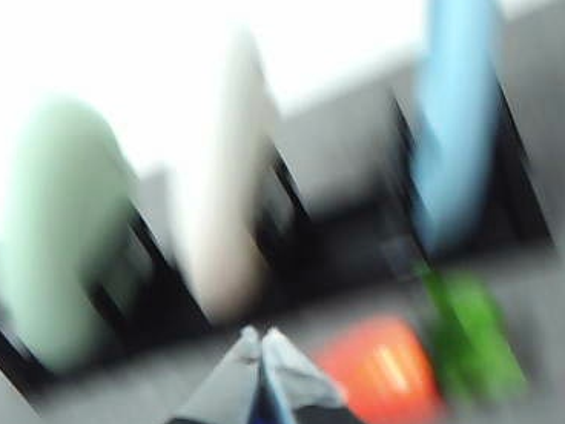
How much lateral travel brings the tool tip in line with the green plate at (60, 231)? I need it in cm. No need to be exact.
I'd say 13 cm left.

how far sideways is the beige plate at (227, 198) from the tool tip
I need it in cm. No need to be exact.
Roughly 2 cm left.

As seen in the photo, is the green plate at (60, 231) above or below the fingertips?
The green plate at (60, 231) appears above the fingertips in the photo.

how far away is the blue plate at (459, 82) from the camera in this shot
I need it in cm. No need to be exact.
31 cm from the camera.

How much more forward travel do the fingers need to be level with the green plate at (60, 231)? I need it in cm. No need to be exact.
Approximately 29 cm.

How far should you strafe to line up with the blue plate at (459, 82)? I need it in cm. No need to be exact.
Just about 9 cm right.

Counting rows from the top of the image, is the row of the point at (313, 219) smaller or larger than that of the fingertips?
The row number is smaller for the point at (313, 219).

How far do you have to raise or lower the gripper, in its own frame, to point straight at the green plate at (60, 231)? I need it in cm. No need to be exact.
The TCP, moving up or down in gripper coordinates to center on the green plate at (60, 231), needs to go 9 cm down.

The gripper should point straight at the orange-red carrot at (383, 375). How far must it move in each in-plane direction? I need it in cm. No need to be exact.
6 cm right and 12 cm down.

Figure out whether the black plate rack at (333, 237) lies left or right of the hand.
Right, judging by the image.

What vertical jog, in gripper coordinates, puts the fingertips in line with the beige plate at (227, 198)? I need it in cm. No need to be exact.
The gripper's vertical error to the beige plate at (227, 198), expressed in its own frame, is 6 cm down.

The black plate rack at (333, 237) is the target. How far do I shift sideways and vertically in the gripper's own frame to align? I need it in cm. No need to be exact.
Move the gripper 6 cm right and 13 cm down.

